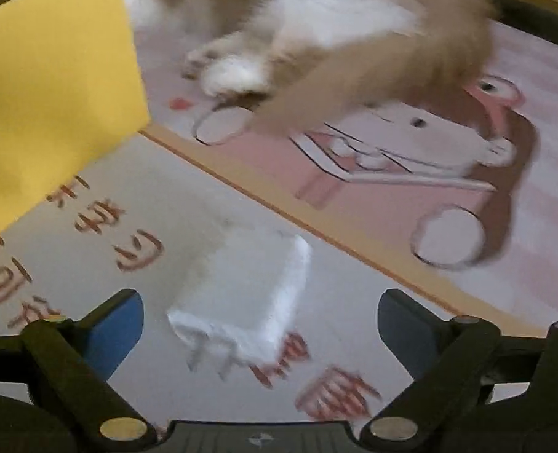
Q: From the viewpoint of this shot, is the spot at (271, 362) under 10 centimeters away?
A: No
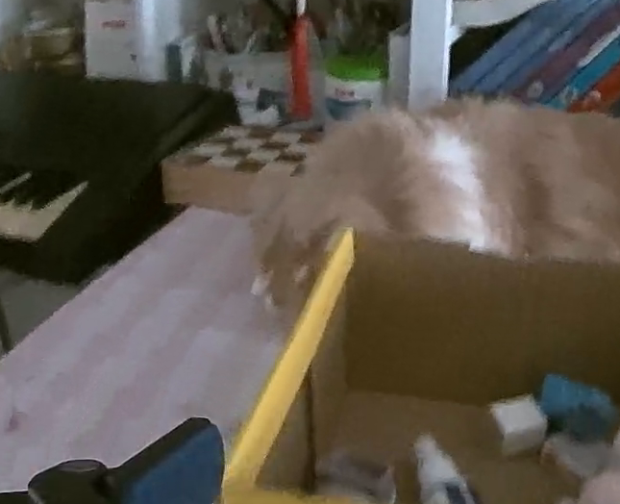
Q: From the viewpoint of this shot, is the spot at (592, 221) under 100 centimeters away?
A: Yes
